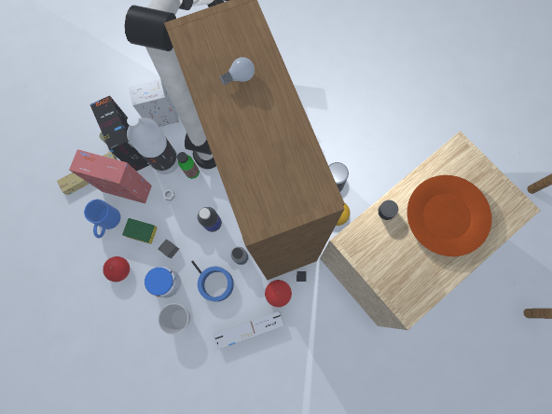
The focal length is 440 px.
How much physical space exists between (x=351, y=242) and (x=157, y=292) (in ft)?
1.876

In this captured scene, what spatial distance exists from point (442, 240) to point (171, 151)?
2.628 feet

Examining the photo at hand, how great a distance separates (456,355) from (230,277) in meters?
0.686

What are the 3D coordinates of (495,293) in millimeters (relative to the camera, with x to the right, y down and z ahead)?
(648, 254, 1296)

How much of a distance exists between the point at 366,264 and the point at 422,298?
0.464 feet

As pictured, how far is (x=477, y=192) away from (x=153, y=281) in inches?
34.31

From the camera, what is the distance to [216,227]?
1328 mm

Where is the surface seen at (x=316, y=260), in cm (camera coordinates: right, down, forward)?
(12.1, 15.9, 131.0)

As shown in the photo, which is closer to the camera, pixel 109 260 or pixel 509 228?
pixel 509 228

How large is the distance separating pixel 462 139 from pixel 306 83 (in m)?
0.601

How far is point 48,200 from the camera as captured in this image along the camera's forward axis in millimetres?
1404

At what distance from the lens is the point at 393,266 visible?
38.87 inches

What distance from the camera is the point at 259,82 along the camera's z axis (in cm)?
72.5

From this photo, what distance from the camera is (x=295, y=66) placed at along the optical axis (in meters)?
1.491

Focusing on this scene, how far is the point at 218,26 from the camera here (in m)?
0.752

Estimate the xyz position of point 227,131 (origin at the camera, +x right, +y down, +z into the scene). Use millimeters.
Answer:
(-77, -120, 706)

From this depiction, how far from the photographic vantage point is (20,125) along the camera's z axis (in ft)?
4.816

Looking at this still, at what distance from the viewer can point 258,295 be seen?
131.5 centimetres

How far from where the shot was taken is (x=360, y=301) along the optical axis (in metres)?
1.241
